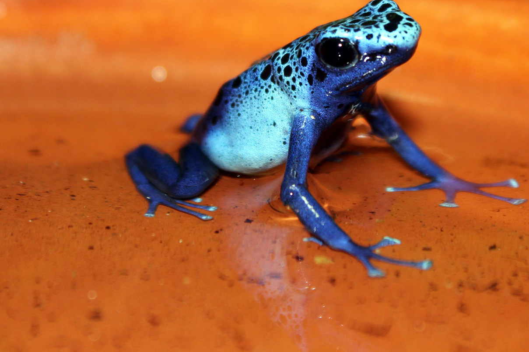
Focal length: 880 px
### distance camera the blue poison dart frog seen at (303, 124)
10.4 centimetres

